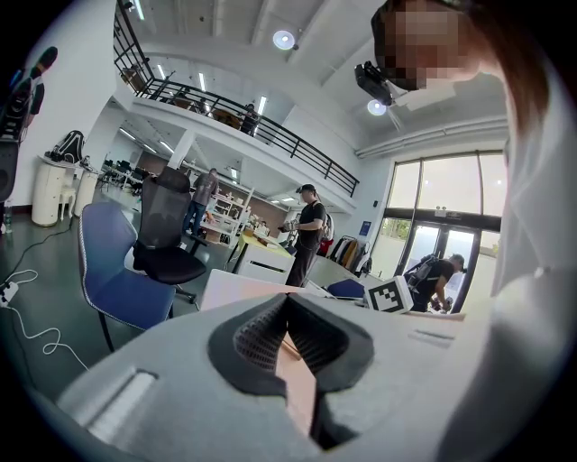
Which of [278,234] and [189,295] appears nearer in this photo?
[189,295]

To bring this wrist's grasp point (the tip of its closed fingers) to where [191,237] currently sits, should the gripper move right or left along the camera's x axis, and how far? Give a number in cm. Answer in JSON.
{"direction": "left", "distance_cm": 94.8}

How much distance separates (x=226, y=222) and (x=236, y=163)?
8.117 ft

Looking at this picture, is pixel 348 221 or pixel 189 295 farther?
pixel 348 221

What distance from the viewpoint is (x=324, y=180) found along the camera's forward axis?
381.6 cm

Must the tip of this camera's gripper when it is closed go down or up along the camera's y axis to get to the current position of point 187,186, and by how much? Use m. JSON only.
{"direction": "up", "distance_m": 0.452}

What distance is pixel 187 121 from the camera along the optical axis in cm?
233.0

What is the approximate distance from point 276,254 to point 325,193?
11.387ft

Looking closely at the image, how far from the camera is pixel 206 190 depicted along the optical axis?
2.665 m

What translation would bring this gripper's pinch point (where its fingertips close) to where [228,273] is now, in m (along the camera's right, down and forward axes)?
(-0.286, 0.163, 0.484)

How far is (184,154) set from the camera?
2.533m

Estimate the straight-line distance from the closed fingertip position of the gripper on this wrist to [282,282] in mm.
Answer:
960

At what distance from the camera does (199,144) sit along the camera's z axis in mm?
3558

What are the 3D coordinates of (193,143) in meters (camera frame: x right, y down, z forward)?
(-2.854, -2.545, 3.259)

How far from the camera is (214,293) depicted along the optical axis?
40.8 cm

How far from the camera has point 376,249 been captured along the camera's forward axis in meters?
3.485

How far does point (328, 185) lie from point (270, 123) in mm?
2512

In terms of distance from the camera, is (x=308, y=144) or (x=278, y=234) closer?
(x=308, y=144)

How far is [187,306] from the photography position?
1140mm

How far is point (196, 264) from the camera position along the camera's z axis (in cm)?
105.4

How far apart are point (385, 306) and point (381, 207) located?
4270mm

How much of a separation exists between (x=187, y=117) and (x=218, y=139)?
99.7 cm

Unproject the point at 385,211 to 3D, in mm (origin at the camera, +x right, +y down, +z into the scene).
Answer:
(2895, -484, 3535)

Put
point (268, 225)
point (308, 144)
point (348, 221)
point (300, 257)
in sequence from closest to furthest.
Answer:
point (300, 257)
point (308, 144)
point (348, 221)
point (268, 225)

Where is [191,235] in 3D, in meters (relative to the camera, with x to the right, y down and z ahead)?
(-0.938, 0.079, 1.173)

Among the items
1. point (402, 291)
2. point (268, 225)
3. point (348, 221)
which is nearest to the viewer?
point (402, 291)

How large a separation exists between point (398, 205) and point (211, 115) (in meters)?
6.049
